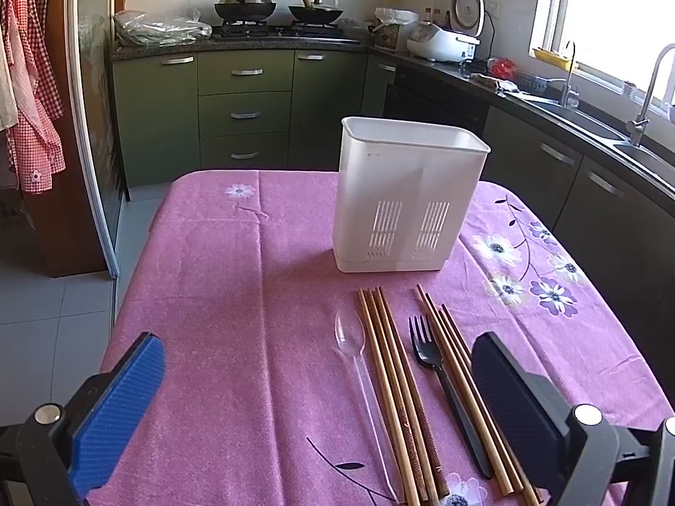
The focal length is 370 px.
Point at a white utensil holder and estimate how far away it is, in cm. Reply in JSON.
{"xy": [409, 177], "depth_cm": 33.9}
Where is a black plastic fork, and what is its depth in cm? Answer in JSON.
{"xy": [422, 340], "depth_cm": 33.2}
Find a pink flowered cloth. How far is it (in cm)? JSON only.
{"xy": [245, 501], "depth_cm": 20.2}
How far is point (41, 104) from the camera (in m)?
0.860
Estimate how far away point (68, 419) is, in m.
0.065
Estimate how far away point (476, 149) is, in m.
0.330
